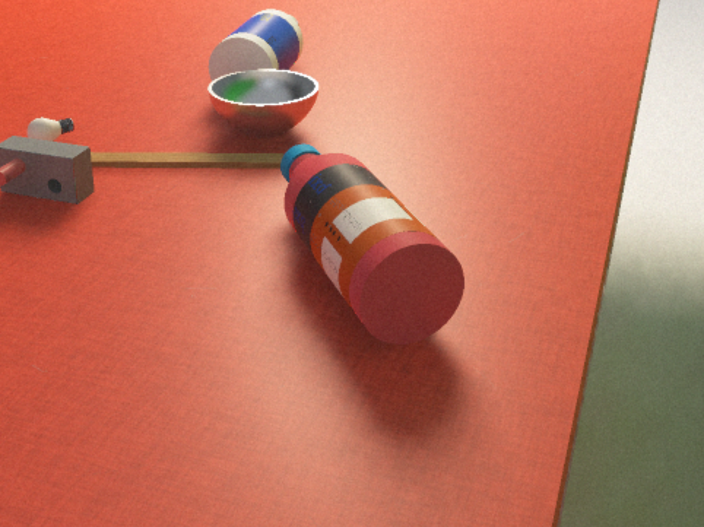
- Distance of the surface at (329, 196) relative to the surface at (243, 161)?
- 18.8cm
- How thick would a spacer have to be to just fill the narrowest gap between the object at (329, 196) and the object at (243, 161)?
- 6.4cm
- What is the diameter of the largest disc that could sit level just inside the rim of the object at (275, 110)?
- 8.6cm
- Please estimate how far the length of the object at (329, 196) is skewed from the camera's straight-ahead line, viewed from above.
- 22°
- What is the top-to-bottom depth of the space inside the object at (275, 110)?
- 3.2cm
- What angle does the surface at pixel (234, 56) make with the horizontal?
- 90°
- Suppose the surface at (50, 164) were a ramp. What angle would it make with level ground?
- 89°
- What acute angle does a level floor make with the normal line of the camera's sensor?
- 29°
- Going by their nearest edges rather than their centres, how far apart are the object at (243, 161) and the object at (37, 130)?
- 2.2cm
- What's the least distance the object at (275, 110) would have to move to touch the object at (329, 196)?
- 10.1cm
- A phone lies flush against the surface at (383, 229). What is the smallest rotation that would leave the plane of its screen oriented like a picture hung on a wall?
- 75°
